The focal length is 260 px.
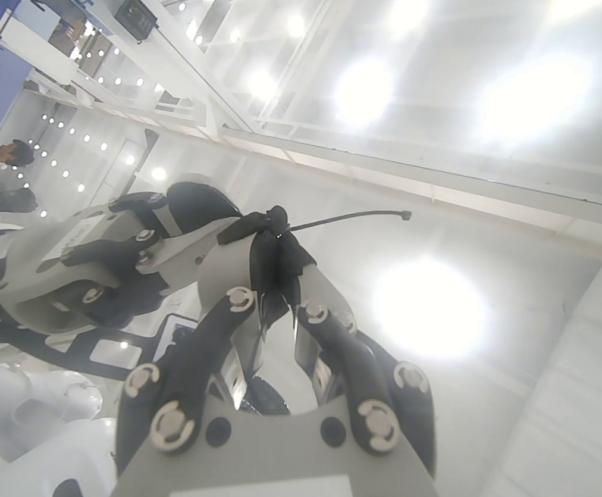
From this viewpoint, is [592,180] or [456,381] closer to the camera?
[592,180]

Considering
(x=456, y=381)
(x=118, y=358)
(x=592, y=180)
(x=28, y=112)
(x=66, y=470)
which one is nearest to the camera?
(x=118, y=358)

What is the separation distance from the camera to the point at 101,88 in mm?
5426

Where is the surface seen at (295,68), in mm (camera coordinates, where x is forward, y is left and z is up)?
(4768, 117, 3292)

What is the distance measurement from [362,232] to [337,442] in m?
4.321

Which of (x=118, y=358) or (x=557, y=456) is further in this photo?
(x=557, y=456)

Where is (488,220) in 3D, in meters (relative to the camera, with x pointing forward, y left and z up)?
(3.636, -2.405, 0.371)

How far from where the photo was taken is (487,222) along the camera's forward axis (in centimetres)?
363.9

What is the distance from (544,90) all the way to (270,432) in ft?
14.950

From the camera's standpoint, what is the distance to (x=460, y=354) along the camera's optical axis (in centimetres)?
361.0

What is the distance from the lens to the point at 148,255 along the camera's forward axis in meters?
0.121

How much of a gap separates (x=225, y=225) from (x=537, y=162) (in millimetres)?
4250

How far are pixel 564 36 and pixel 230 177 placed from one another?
509.2cm

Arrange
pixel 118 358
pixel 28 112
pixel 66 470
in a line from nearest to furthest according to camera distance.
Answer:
pixel 118 358 < pixel 66 470 < pixel 28 112

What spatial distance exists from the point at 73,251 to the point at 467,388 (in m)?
4.416

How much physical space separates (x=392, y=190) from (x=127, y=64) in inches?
253.59

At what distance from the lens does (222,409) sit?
66 millimetres

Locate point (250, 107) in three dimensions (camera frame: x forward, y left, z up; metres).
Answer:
(5.463, 1.100, 2.983)

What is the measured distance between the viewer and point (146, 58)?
15.132 feet

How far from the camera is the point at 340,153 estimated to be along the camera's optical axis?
13.759 ft

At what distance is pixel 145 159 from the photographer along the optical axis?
19.414 feet

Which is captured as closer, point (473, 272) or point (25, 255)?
point (25, 255)

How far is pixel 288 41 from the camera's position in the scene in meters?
4.963
